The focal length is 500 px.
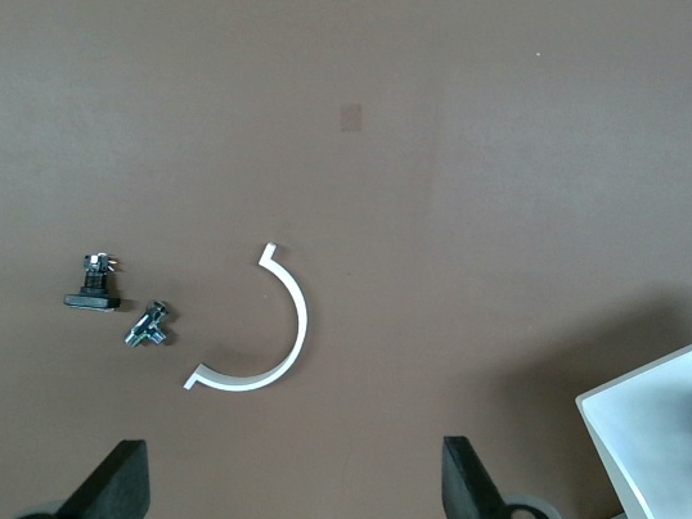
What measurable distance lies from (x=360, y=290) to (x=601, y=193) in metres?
0.289

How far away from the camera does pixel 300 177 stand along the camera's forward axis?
0.557 meters

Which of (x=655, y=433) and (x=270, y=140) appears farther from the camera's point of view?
(x=270, y=140)

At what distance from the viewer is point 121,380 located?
580mm

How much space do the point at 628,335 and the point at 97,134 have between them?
0.647 m

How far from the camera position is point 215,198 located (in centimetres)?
55.8

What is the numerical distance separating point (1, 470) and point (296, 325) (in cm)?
40.8

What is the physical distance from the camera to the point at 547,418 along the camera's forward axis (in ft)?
1.933

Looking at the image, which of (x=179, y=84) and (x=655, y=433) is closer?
(x=655, y=433)

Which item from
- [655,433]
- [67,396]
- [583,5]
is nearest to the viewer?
[655,433]

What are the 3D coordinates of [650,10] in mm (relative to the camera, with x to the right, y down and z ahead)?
(325, -267, 541)

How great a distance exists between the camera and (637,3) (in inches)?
21.27

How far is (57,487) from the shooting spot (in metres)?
0.593

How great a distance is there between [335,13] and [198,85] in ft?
0.552

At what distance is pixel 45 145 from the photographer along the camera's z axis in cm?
55.0

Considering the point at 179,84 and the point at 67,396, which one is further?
the point at 67,396

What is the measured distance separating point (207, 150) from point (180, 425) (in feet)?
1.067

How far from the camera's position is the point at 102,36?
0.538 m

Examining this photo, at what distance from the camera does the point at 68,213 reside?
55.9cm

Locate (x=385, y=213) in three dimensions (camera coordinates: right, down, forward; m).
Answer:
(0.043, -0.051, 0.562)

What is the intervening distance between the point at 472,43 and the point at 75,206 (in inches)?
18.89

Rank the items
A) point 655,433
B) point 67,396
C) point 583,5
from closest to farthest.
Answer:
point 655,433 < point 583,5 < point 67,396

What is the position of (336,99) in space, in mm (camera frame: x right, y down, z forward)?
(-11, -176, 548)
